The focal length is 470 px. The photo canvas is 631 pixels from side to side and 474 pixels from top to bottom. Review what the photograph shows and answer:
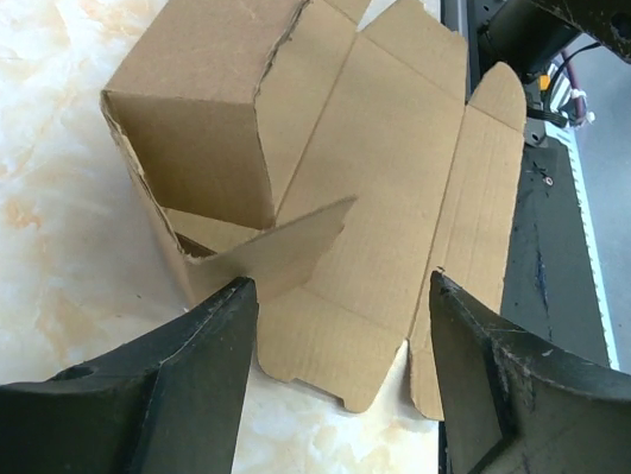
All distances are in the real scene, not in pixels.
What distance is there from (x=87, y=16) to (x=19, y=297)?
0.152 m

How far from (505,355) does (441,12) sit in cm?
41.0

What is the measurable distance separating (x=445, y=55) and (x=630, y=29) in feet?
0.858

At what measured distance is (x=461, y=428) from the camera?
4.14 inches

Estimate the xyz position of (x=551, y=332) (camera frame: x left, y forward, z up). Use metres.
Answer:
(-0.150, 0.287, -0.060)

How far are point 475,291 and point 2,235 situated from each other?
24.0 centimetres

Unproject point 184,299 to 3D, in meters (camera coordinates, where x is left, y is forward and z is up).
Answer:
(0.056, 0.204, -0.027)

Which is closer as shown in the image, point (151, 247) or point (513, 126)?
point (151, 247)

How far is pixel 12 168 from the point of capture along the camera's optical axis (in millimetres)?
196

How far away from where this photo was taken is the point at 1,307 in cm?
17.5

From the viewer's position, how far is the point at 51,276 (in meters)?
0.186

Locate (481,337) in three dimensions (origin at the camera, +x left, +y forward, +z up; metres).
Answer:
(-0.033, 0.091, -0.020)

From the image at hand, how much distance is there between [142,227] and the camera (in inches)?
8.25

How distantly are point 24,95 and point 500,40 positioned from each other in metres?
0.346

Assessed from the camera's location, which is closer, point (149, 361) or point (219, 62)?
point (149, 361)

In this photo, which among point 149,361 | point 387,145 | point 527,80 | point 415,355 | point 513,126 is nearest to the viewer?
point 149,361

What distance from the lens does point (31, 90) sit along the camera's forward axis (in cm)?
21.3

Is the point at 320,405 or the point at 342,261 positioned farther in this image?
the point at 342,261

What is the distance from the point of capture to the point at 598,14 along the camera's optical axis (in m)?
0.120

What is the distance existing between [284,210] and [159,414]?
0.175 m

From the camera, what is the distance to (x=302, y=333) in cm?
22.1

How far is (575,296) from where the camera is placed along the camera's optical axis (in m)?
0.312

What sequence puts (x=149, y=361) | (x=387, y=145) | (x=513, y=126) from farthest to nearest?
(x=513, y=126) → (x=387, y=145) → (x=149, y=361)
